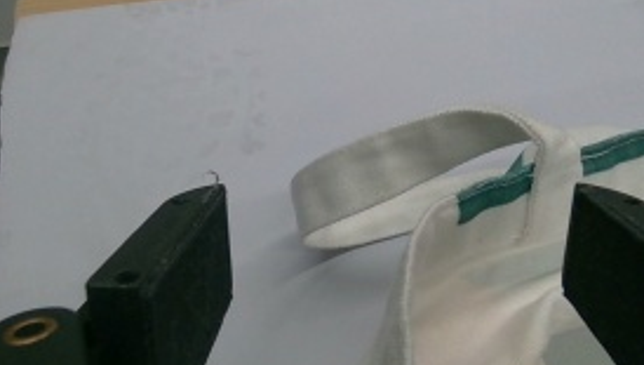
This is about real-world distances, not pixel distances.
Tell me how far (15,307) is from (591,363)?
222 millimetres

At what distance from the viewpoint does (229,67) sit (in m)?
0.324

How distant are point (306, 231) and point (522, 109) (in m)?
0.174

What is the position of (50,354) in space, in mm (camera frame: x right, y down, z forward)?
(-33, 21, 63)

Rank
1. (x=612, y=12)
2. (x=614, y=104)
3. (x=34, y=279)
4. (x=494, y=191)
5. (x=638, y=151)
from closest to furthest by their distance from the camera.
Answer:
(x=494, y=191), (x=638, y=151), (x=34, y=279), (x=614, y=104), (x=612, y=12)

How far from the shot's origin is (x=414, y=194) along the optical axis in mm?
228

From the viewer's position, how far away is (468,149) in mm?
167

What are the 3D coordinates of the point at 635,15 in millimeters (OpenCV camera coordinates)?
(243, -129, 383)

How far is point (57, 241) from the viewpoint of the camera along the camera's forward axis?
0.743 feet

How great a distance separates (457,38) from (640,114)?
0.126m

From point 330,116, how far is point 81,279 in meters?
0.150

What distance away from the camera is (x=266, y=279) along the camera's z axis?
0.700ft

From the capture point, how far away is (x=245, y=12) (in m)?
0.373

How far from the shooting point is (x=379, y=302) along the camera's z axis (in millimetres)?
205

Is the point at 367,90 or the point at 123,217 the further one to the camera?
the point at 367,90

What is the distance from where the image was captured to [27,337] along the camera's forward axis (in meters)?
0.066

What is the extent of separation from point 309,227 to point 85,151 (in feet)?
0.467

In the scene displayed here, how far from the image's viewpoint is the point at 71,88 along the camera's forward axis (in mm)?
306

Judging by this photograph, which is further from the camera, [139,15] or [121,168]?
[139,15]

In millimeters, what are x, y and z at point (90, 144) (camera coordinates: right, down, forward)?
(-120, -19, 271)

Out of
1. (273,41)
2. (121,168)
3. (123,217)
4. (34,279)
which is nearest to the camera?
(34,279)

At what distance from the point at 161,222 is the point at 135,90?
0.240 metres

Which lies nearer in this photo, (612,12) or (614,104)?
(614,104)
